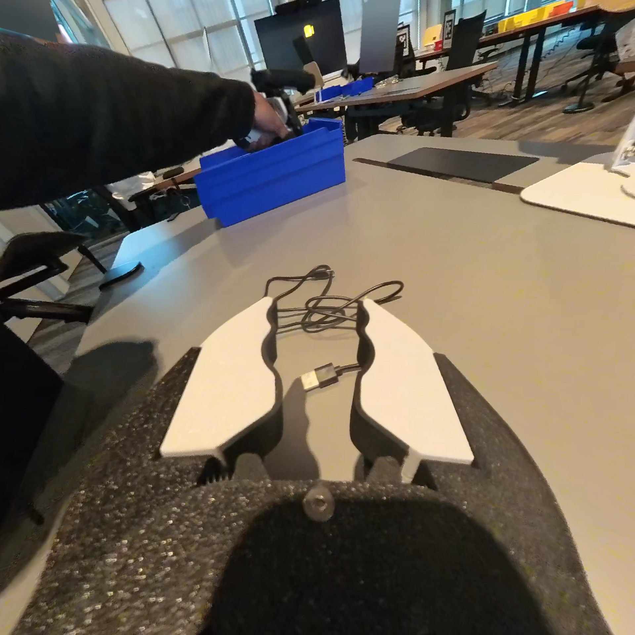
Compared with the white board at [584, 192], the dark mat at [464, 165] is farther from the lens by 15.4 cm.
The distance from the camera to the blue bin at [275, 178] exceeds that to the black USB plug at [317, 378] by 29.0 cm.
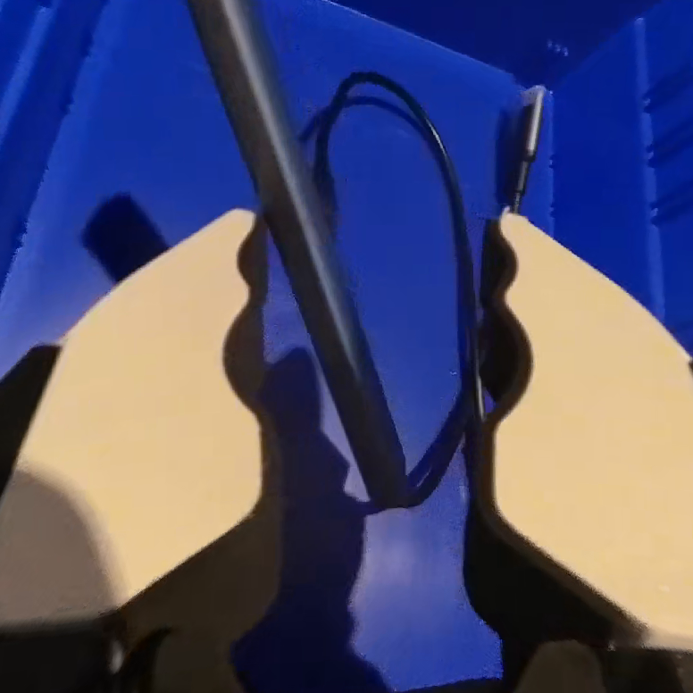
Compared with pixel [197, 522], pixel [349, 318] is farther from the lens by 7.2 cm.
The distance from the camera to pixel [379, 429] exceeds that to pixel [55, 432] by 7.2 cm.
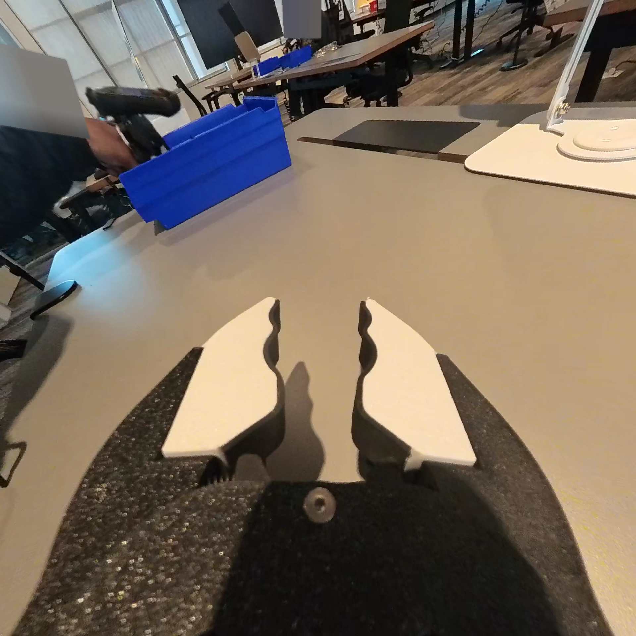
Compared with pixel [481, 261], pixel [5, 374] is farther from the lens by 162.2 cm.
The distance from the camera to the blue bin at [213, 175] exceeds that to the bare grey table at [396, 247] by 19.5 cm.
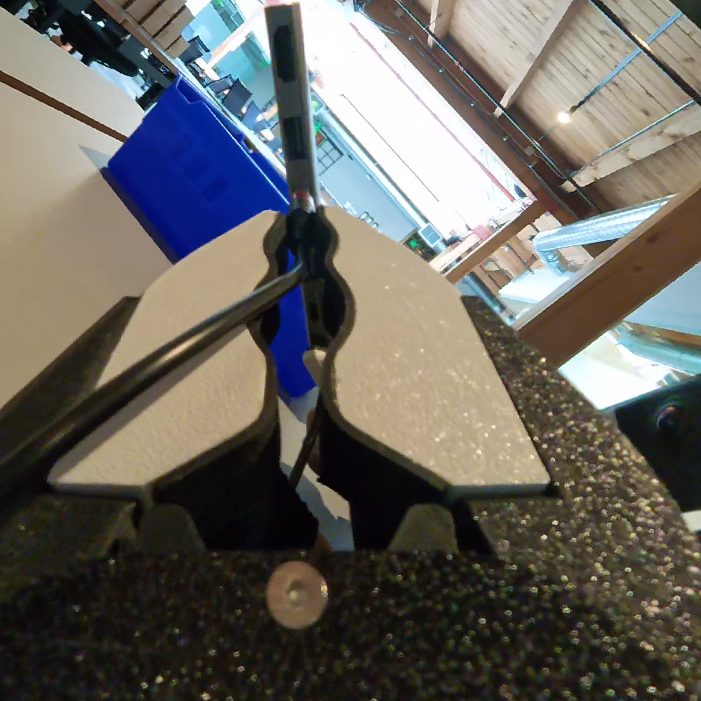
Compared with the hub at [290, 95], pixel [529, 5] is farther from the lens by 393.3 cm.
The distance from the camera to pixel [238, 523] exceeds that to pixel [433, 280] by 9.1 cm.
